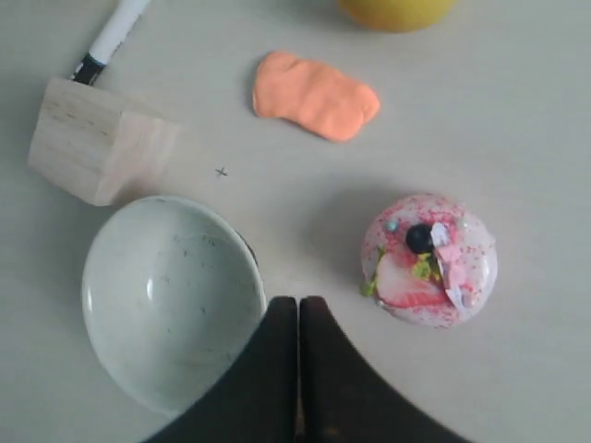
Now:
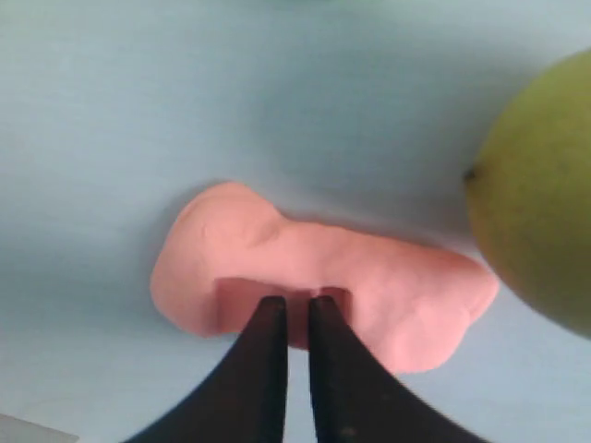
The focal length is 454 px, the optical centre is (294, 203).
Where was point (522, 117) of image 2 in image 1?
out of view
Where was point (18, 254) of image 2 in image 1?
[180, 36]
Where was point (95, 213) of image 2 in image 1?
[213, 18]
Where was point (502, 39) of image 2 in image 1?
out of view
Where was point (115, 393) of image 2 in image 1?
[202, 104]
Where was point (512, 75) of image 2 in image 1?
out of view
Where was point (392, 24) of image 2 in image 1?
out of view
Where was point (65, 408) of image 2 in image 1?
[181, 111]
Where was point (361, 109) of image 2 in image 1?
out of view
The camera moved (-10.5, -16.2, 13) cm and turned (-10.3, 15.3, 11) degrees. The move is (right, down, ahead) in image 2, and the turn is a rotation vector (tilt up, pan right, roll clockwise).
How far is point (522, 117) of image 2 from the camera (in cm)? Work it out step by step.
Match in image 1: out of view, so can't triangulate
Estimated depth ≈ 8.0 cm
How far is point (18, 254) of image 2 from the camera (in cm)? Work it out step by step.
Match in image 1: (180, 36)
Lens distortion: small
Without the rotation = (180, 36) rotated by (10.3, -15.3, -11) degrees = (-27, -49)
Parallax in y = -49 - 254 = -303 px
Pixels from centre = -49 - 203 = -252 px
Depth = (focal length · move down - pixels from centre · move ahead) / parallax = (454 · (-16.2) - (-252) · 13) / (-303) = (-7354.8 - (-3276)) / (-303) = -4078.8 / (-303) = 13.5 cm
